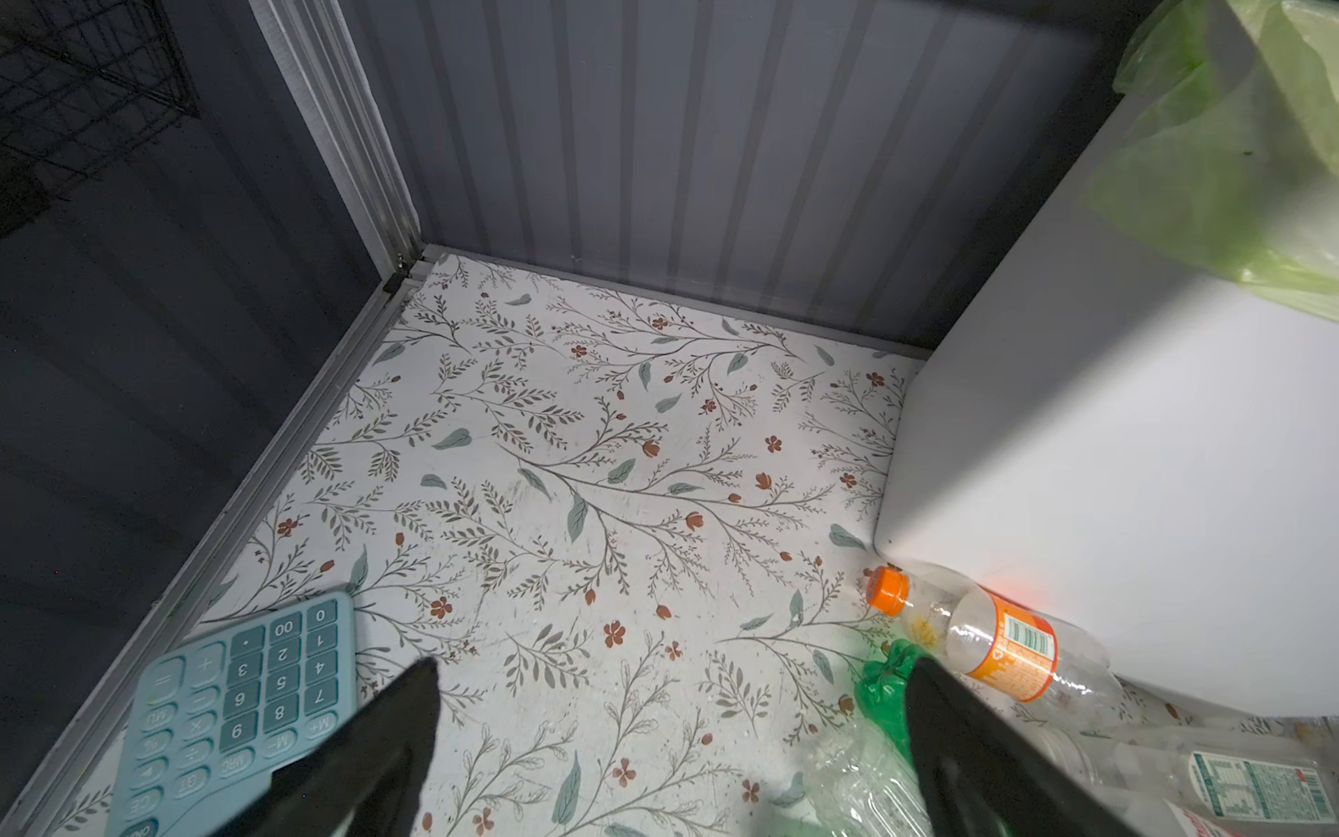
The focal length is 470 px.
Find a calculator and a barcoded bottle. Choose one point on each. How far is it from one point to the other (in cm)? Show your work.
Calculator: pixel (239, 702), depth ~ 28.5 cm
Barcoded bottle: pixel (1015, 649), depth ~ 31.3 cm
Offset in the image plane ~ 49.2 cm
Depth offset = 31.3 - 28.5 = 2.8 cm
Total distance = sqrt(offset in the image plane**2 + depth offset**2) = sqrt(49.2**2 + 2.8**2) = 49.3 cm
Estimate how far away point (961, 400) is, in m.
0.34
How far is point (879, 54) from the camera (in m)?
0.35
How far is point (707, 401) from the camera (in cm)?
46.4
